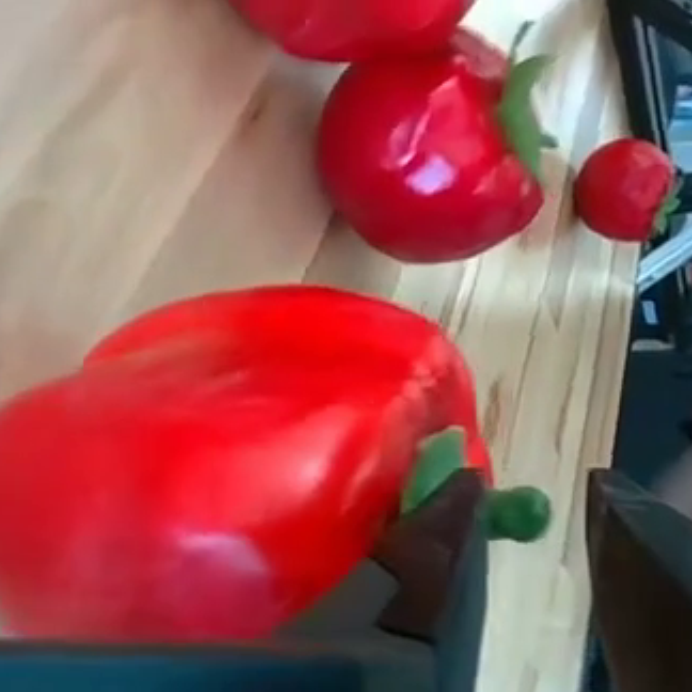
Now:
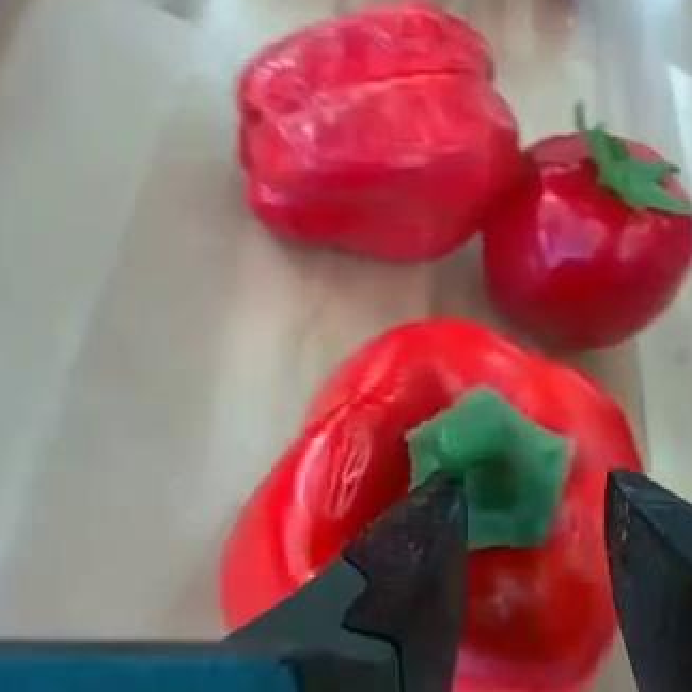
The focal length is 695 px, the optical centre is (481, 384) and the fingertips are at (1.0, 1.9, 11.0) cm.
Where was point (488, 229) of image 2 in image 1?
[362, 69]
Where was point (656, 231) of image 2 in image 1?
[515, 186]
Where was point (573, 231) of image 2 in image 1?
[454, 136]
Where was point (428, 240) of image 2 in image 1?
[304, 31]
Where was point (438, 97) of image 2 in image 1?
out of view
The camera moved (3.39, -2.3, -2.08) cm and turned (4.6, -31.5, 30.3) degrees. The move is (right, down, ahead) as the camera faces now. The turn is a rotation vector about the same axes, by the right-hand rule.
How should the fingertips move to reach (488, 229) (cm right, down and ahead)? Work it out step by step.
Match in image 1: (362, 69)
Lens distortion: small
With the camera's turn undone = (362, 69) rotated by (-4.6, 31.5, -30.3) degrees = (607, 133)
Disparity in x = 607 - 488 = 119 px
Pixels from centre = 607 - 481 = 126 px
Depth = (focal length * move right - pixels from centre * move ahead) / disparity = (695 * 3.39 - 126 * (-2.08)) / 119 = (2356.05 - (-262.08)) / 119 = 2618.13 / 119 = 22.0 cm
Right of the camera = (x - centre x) * depth / focal length = (488 - 481) * 22.0 / 695 = 0.2 cm
Down from the camera = (y - centre y) * depth / focal length = (229 - 384) * 22.0 / 695 = -4.9 cm
Offset = (right, down, depth) - fingertips = (0.2, -4.9, 22.0) - (1.0, 1.9, 11.0) = (-0.8, -6.8, 11.0) cm
Between the fingers? no
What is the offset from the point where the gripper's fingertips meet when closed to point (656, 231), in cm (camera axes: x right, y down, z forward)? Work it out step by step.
Match in image 1: (515, 186)
Lens distortion: small
With the camera's turn undone = (515, 186) rotated by (-4.6, 31.5, -30.3) degrees = (811, 121)
Disparity in x = 811 - 656 = 155 px
Pixels from centre = 811 - 481 = 330 px
Depth = (focal length * move right - pixels from centre * move ahead) / disparity = (695 * 3.39 - 330 * (-2.08)) / 155 = (2356.05 - (-686.4)) / 155 = 3042.45 / 155 = 19.6 cm
Right of the camera = (x - centre x) * depth / focal length = (656 - 481) * 19.6 / 695 = 4.9 cm
Down from the camera = (y - centre y) * depth / focal length = (231 - 384) * 19.6 / 695 = -4.3 cm
Offset = (right, down, depth) - fingertips = (4.9, -4.3, 19.6) - (1.0, 1.9, 11.0) = (3.9, -6.2, 8.6) cm
Between the fingers? no
